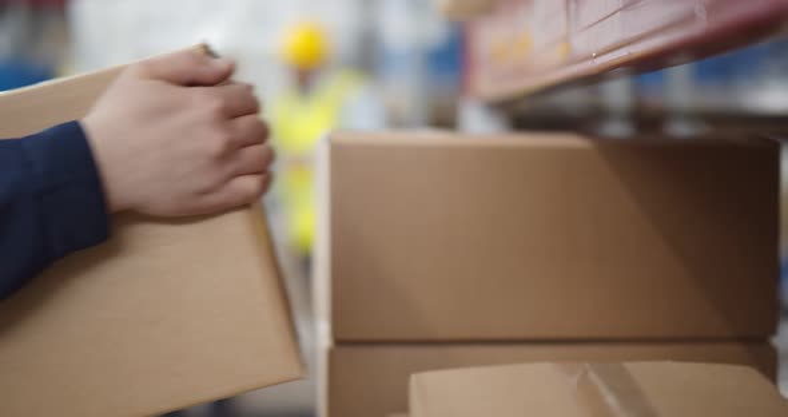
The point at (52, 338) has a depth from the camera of 2.18 m.
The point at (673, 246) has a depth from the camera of 2.49 m.
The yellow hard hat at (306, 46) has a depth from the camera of 4.83 m.
